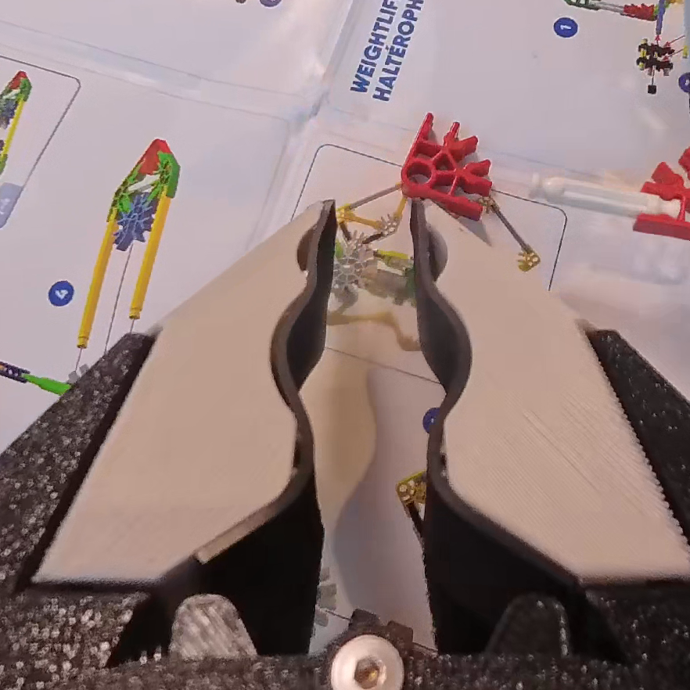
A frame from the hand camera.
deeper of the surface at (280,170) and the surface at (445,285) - the surface at (280,170)
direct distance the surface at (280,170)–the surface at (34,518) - 12.1cm
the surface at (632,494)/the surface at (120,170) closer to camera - the surface at (632,494)
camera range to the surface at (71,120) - 18.3cm
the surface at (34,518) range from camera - 7.4cm
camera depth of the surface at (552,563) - 6.7cm
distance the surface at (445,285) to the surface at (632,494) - 4.6cm
